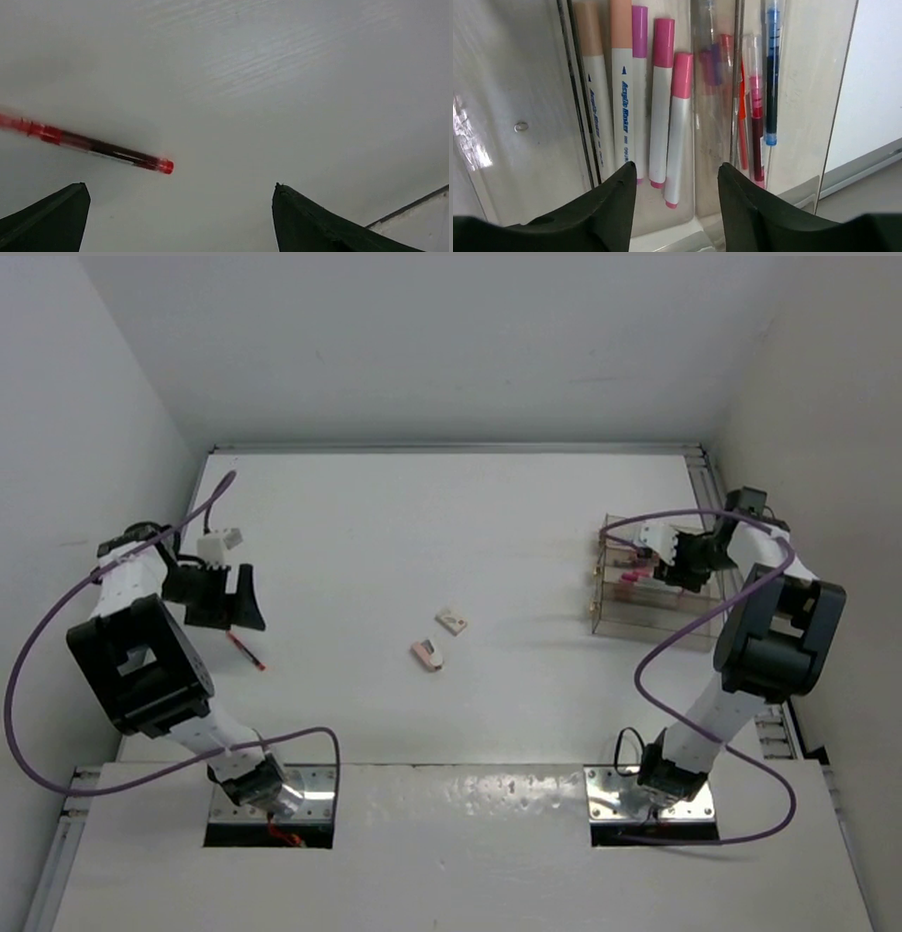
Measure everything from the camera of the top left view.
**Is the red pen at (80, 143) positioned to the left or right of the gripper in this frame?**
Easy: left.

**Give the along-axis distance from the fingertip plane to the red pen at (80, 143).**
Around 0.058 m forward.

